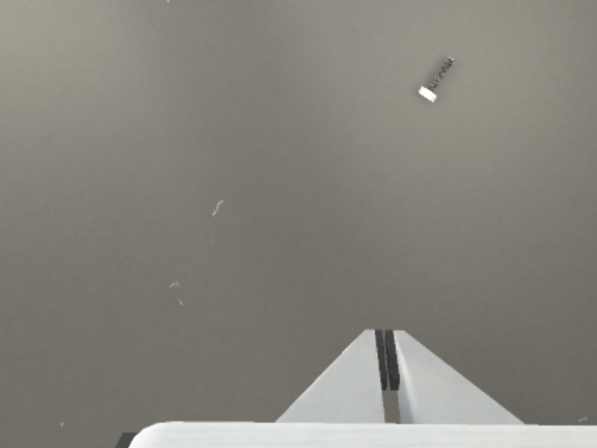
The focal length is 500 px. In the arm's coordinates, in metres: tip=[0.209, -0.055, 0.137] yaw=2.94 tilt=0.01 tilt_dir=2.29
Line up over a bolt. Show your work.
Bolt: at (435, 81)
Where the gripper would land: (363, 162)
Gap right in the image: about 0.044 m
Gap up in the image: about 0.055 m
Image right, in the arm's axes = (cos(yaw), sin(yaw)) = (cos(2.94), sin(2.94)) = (-0.980, 0.200)
Image up, in the arm's axes = (-sin(yaw), cos(yaw)) = (-0.200, -0.980)
Move = gap right * image right + gap up * image up = 0.044 * (-0.980, 0.200) + 0.055 * (-0.200, -0.980) = (-0.054, -0.045) m
Target = tip + move = (0.209, -0.055) + (-0.054, -0.045) = (0.155, -0.100) m
Length of the move = sqrt((-0.054)^2 + (-0.045)^2) = 0.070 m
Lined up already (within 0.02 m)? 0.070 >= 0.02, so no
